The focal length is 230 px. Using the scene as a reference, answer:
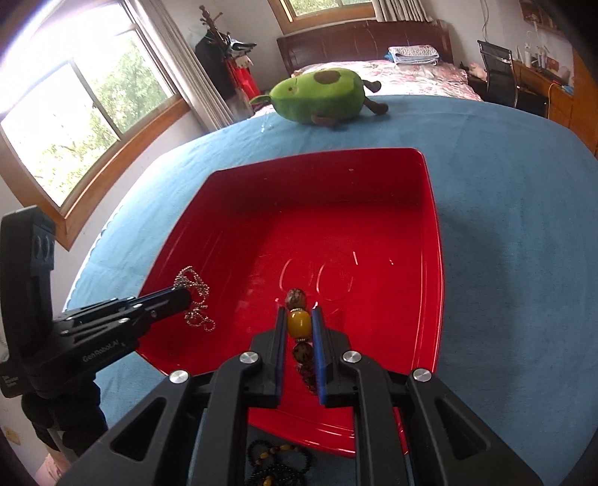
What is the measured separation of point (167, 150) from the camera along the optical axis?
1.420 metres

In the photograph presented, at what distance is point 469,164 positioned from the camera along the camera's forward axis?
222 mm

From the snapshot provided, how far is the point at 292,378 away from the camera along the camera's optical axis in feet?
0.546

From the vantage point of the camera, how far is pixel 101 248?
48.3 cm

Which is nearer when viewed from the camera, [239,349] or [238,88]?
[239,349]

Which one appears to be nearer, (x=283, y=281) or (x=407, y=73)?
(x=283, y=281)

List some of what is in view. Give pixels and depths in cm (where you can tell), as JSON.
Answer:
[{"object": "red tray", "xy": [429, 239]}, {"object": "yellow bead", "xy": [299, 323], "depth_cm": 10.9}, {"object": "black bead bracelet", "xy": [278, 462]}, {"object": "green avocado plush", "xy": [321, 95], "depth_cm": 32.8}, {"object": "silver ball chain", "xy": [202, 289]}]

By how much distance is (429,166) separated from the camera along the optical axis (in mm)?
241

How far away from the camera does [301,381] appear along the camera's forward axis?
162 mm

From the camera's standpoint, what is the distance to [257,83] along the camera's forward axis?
2.158 metres

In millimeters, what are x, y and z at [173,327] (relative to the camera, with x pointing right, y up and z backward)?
(-131, -75, -206)

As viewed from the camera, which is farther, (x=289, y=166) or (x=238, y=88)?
(x=238, y=88)

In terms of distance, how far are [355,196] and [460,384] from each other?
0.688 feet

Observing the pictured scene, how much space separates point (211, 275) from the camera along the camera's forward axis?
0.262m

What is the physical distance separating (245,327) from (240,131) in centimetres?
50.9

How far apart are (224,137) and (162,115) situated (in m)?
1.378

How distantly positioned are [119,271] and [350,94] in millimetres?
552

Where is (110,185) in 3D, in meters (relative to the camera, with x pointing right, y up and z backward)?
(-1.217, 0.448, -1.066)
